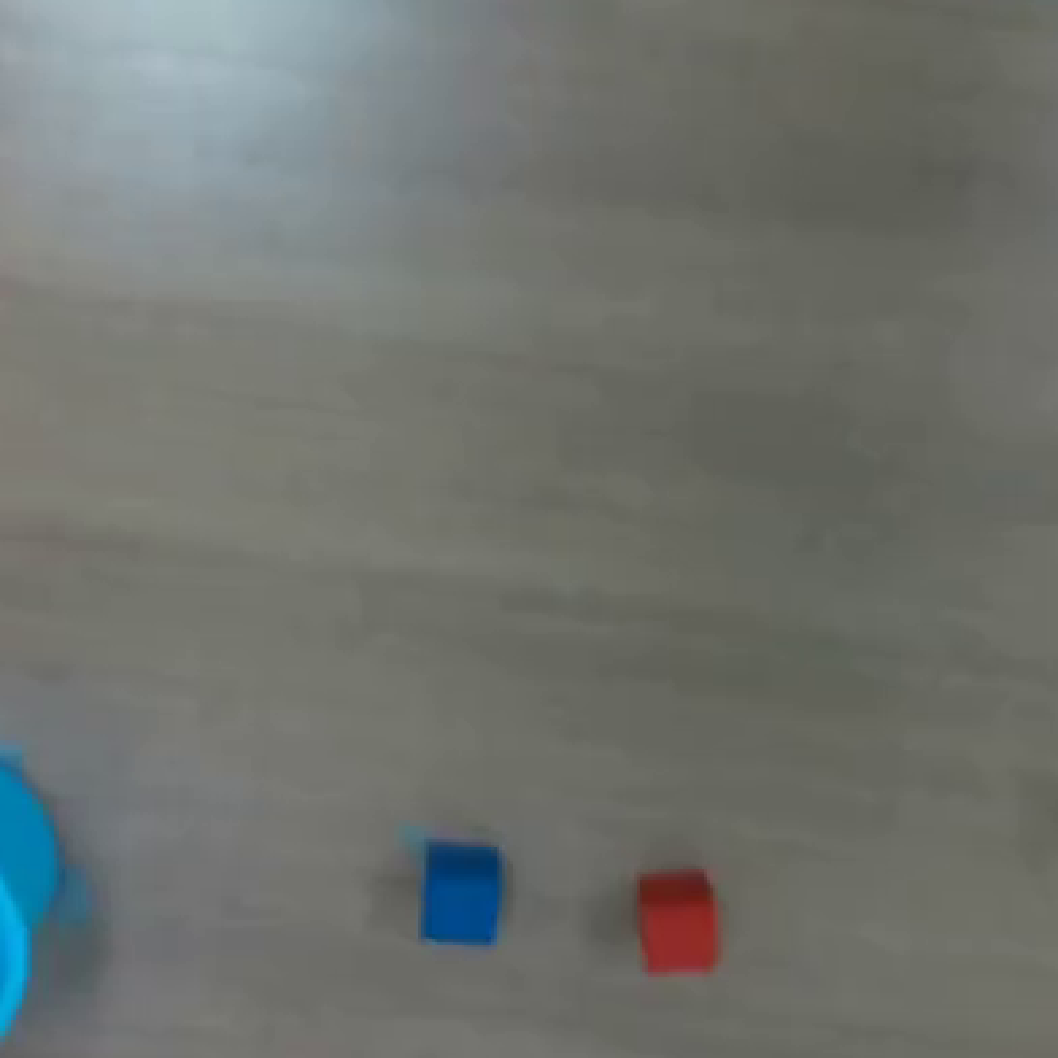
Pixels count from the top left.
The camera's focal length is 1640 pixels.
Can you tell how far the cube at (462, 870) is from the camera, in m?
Maybe 0.566 m.
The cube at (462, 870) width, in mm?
Roughly 26 mm.
